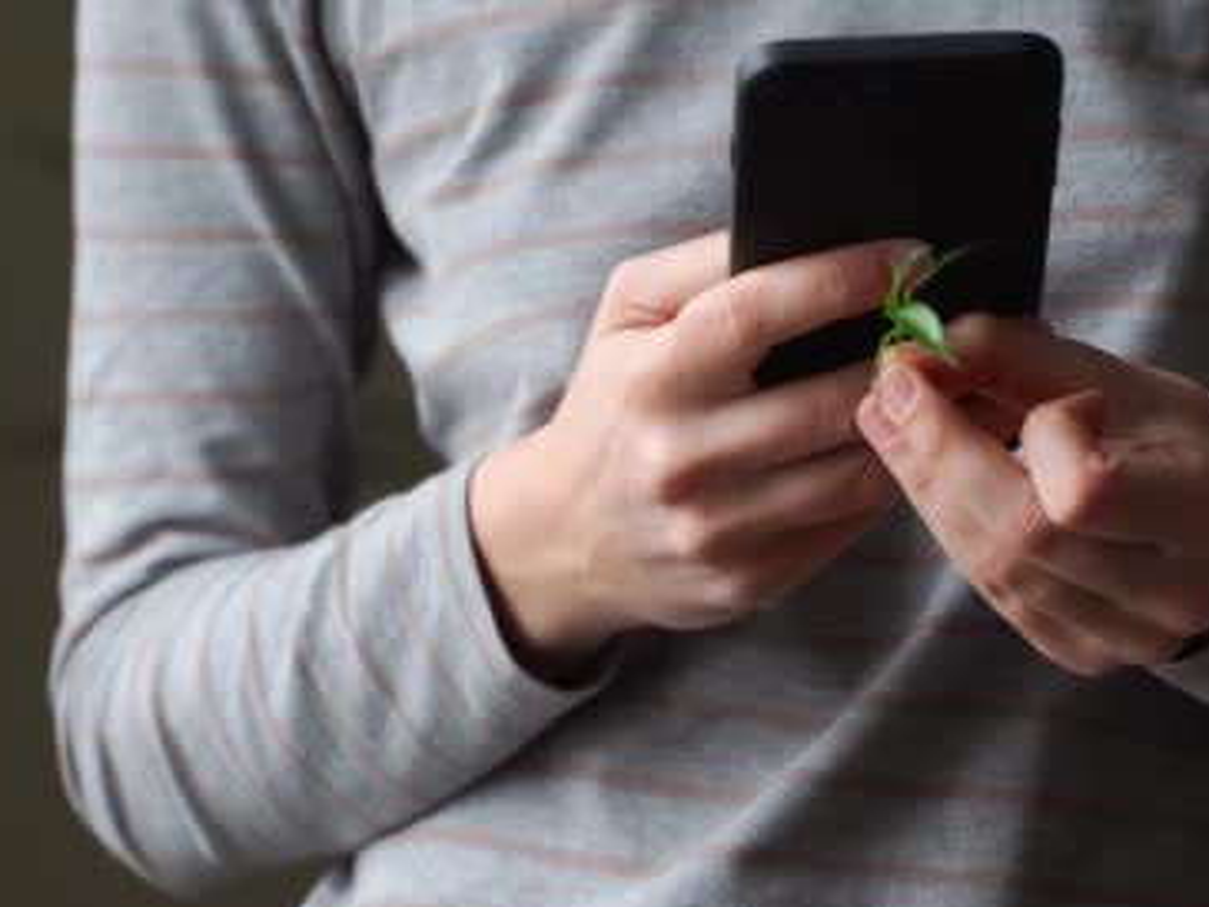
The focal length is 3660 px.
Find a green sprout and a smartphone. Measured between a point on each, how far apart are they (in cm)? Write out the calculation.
Green sprout: pixel (915, 310), depth: about 80.6 cm
Smartphone: pixel (898, 167), depth: about 81.3 cm
Offset in the image plane: about 3.2 cm
Depth offset = 81.3 - 80.6 = 0.7 cm
Distance = sqrt(offset in the image plane^2 + depth offset^2) = sqrt(3.2^2 + 0.7^2) = 3.3 cm
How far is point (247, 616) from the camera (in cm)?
95.6
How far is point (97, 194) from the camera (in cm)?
99.7
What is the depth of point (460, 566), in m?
0.92
